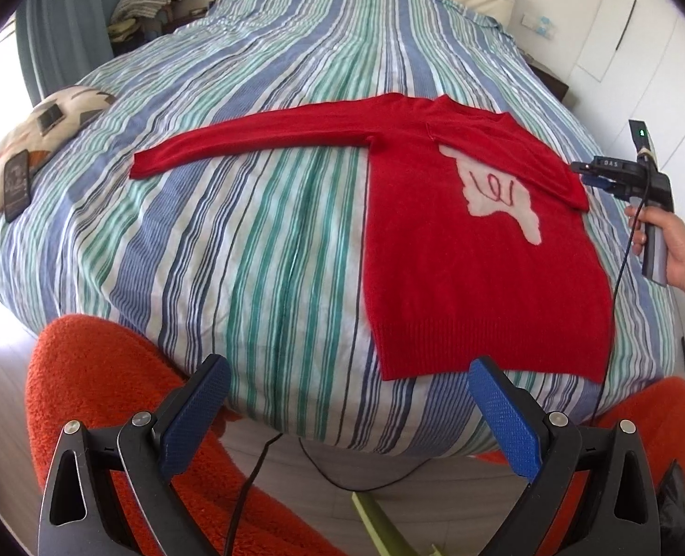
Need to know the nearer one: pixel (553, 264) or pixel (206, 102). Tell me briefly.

It looks like pixel (553, 264) is nearer.

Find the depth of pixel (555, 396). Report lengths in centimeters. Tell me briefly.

Maybe 22.7 centimetres.

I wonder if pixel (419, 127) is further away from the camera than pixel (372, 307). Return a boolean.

true

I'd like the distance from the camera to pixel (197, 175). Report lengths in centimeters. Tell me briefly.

Pixel (197, 175) sits about 28.8 centimetres away.

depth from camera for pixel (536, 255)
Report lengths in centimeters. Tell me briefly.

I'd say 27.2 centimetres.

